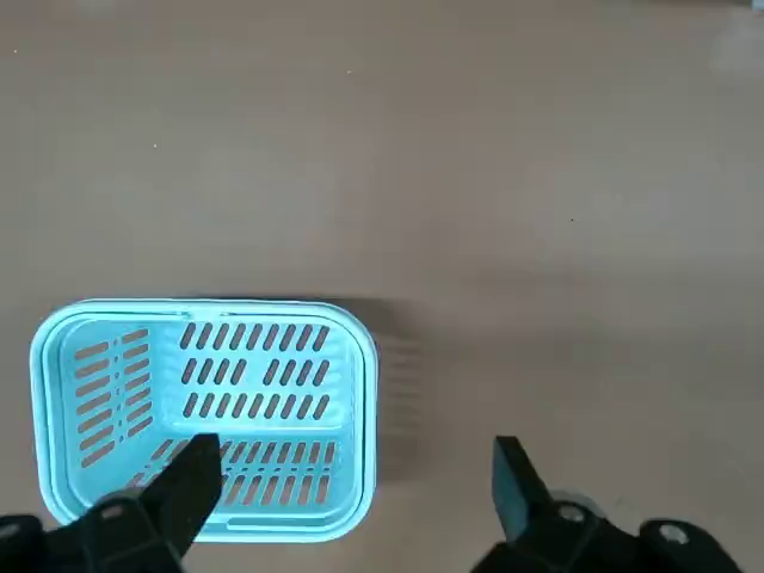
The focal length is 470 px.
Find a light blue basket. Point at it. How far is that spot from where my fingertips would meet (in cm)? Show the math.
Where the fingertips would meet: at (359, 443), depth ~ 15.6 cm
Light blue basket: at (134, 376), depth ~ 55.8 cm
Ahead = object depth - fingertip depth = 55.8 - 15.6 = 40.2 cm
Right of the fingertips ~ -29.5 cm
Down from the fingertips ~ 5.1 cm
Distance = sqrt(ahead**2 + right**2 + down**2) = sqrt(40.2**2 + (-29.5)**2 + 5.1**2) = 50.1 cm
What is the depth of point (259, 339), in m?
0.605
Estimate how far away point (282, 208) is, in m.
0.585
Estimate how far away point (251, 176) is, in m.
0.580
